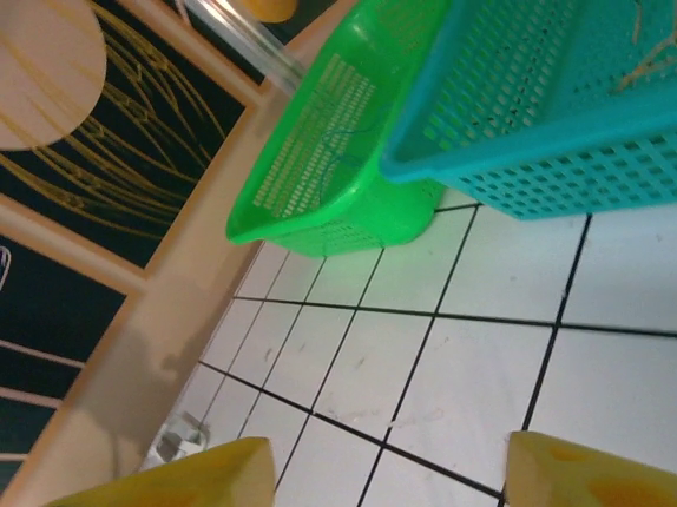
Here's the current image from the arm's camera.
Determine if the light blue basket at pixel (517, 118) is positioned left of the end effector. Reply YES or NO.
NO

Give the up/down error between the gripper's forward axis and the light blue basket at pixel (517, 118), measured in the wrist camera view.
3.1 cm up

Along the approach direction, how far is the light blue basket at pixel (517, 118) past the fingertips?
about 29.8 cm

